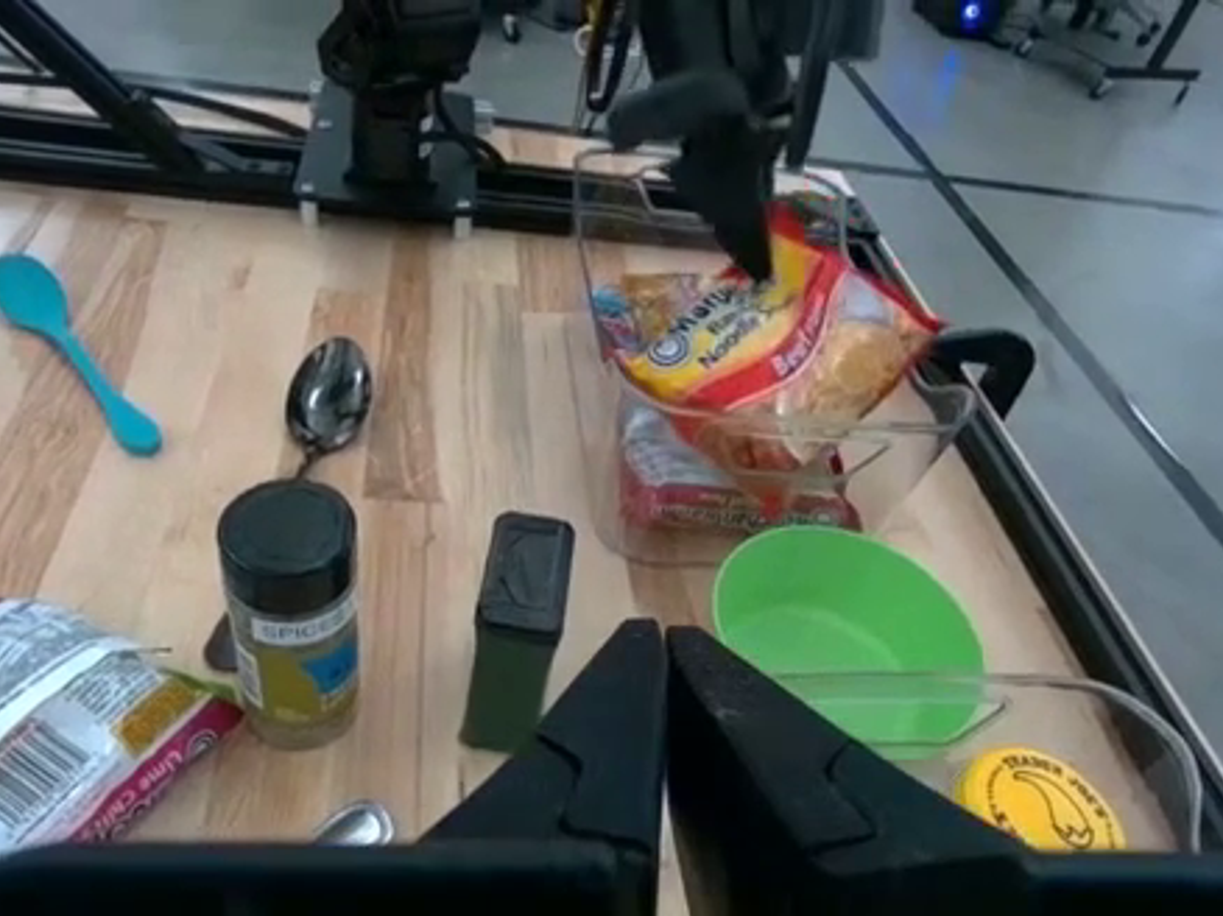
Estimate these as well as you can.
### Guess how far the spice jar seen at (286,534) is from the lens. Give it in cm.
29.2

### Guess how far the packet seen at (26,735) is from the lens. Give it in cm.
29.5

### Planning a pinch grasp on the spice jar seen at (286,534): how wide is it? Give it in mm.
41

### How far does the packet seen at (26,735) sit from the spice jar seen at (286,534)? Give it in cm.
10.9

